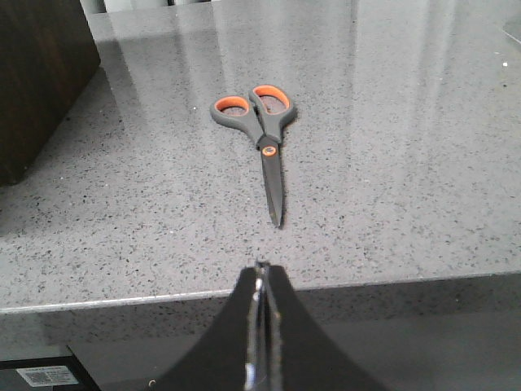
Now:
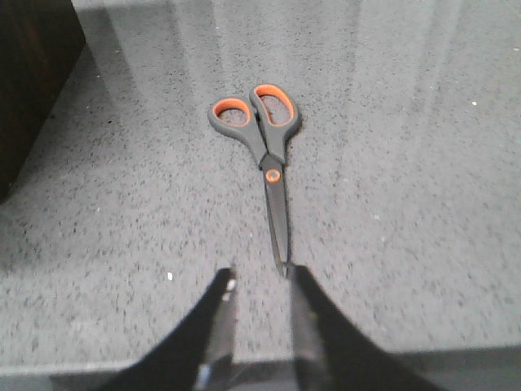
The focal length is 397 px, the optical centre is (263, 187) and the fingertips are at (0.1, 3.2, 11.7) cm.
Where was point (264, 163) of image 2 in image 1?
[261, 143]
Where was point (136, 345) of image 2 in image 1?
[137, 284]
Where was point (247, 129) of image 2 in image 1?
[245, 118]
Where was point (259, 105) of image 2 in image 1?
[257, 100]
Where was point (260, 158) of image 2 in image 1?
[258, 139]
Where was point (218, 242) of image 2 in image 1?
[217, 205]
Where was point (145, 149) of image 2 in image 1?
[152, 139]
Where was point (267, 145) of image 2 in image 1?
[264, 129]
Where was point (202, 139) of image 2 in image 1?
[204, 130]
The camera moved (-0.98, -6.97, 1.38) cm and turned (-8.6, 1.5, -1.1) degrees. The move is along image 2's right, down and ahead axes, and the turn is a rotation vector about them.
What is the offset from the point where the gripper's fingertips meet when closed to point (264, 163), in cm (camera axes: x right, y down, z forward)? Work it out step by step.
Same point in image 1: (261, 143)
Lens distortion: small
Corrected for the turn = (261, 143) rotated by (8.6, -1.5, 1.1) degrees = (252, 81)
Parallax in y = 81 - 163 = -82 px
Pixels from centre = 81 - 187 = -106 px
Depth = (focal length × move down - pixels from centre × move ahead) / parallax = (397 × (-6.97) - (-106) × 1.38) / (-82) = (-2767.09 - (-146.28)) / (-82) = -2620.81 / (-82) = 32.0 cm
Right of the camera = (x - centre x) × depth / focal length = (264 - 263) × 32.0 / 397 = 0.1 cm
Down from the camera = (y - centre y) × depth / focal length = (163 - 187) × 32.0 / 397 = -1.9 cm
Offset = (right, down, depth) - fingertips = (0.1, -1.9, 32.0) - (0.1, 3.2, 11.7) = (0.0, -5.1, 20.3) cm
Between the fingers? no
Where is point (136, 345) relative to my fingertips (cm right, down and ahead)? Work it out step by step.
Same point in image 1: (137, 284)
Lens distortion: small
Corrected for the turn = (137, 284) rotated by (8.6, -1.5, 1.1) degrees = (127, 221)
Parallax in y = 221 - 345 = -124 px
Pixels from centre = 221 - 187 = 34 px
Depth = (focal length × move down - pixels from centre × move ahead) / parallax = (397 × (-6.97) - 34 × 1.38) / (-124) = (-2767.09 - 46.92) / (-124) = -2814.01 / (-124) = 22.7 cm
Right of the camera = (x - centre x) × depth / focal length = (136 - 263) × 22.7 / 397 = -7.3 cm
Down from the camera = (y - centre y) × depth / focal length = (345 - 187) × 22.7 / 397 = 9.0 cm
Offset = (right, down, depth) - fingertips = (-7.3, 9.0, 22.7) - (0.1, 3.2, 11.7) = (-7.4, 5.8, 11.0) cm
Between the fingers? no
